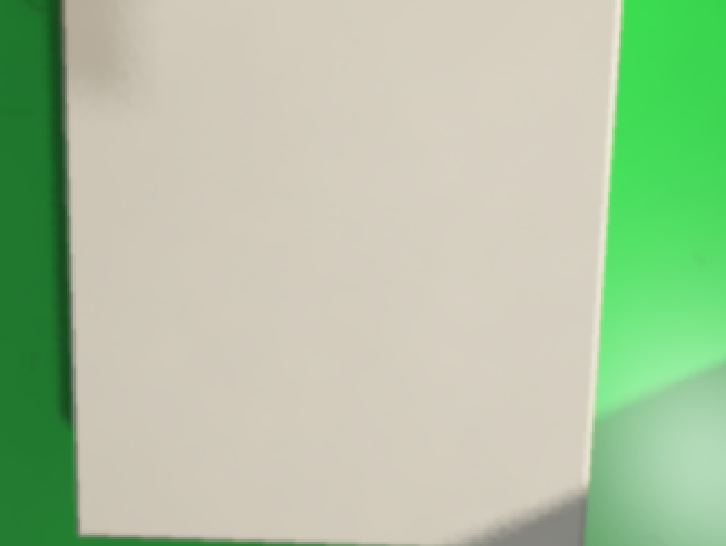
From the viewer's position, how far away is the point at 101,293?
0.652 feet

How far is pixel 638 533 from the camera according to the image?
0.770ft

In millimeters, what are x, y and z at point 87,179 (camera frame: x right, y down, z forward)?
(-40, -13, 194)

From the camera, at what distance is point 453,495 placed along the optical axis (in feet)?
0.679

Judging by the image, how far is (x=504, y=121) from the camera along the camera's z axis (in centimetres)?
19.1

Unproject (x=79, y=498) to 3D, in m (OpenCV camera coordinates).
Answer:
(-0.044, 0.034, 0.208)

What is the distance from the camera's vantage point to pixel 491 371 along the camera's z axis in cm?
20.1

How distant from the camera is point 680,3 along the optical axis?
210mm

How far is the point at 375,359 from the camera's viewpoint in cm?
20.1

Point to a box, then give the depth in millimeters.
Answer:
(337, 206), 195 millimeters

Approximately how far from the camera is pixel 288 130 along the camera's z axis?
19.2 cm
